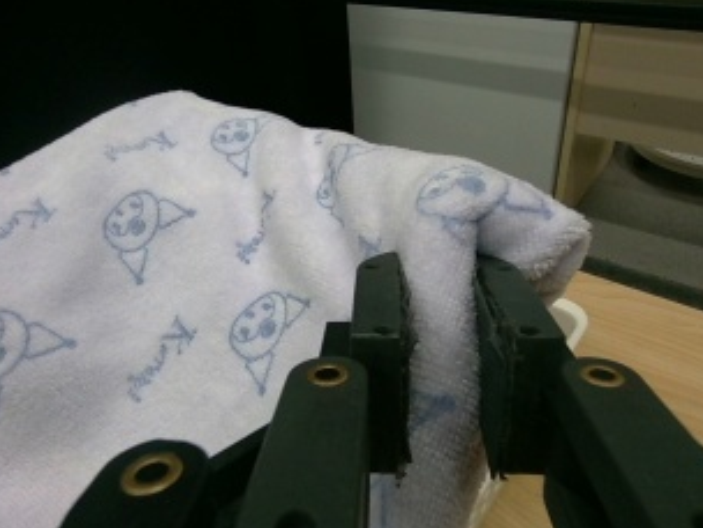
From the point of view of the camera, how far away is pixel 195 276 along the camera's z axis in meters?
0.147

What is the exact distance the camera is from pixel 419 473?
0.087 metres

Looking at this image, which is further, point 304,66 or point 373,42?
point 373,42

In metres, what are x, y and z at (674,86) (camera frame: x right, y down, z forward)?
(0.753, -0.413, 1.111)

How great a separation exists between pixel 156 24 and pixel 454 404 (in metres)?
1.052

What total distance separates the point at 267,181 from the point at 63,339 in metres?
0.072

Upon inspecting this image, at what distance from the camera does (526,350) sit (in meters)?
0.073

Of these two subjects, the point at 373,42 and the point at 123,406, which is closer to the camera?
the point at 123,406

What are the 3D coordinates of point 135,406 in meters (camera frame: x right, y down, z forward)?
(-0.054, 0.036, 0.129)

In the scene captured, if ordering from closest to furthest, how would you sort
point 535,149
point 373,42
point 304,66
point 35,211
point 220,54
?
point 35,211 → point 220,54 → point 304,66 → point 535,149 → point 373,42

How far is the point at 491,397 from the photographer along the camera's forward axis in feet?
0.271

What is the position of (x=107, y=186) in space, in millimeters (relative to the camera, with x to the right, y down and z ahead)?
(-79, -25, 168)

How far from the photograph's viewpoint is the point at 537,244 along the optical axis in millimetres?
105

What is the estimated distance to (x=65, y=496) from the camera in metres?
0.119

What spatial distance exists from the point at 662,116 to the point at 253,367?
53.10 inches

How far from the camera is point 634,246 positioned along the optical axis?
4.451 ft

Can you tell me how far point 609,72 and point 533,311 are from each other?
52.94 inches

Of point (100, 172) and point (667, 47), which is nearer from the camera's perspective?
point (100, 172)

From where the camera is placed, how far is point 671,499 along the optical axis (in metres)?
0.047

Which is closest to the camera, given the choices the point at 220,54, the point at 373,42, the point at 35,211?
the point at 35,211

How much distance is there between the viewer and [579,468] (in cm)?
6.6

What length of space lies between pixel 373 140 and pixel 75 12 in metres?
0.975

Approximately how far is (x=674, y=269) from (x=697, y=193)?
451 mm
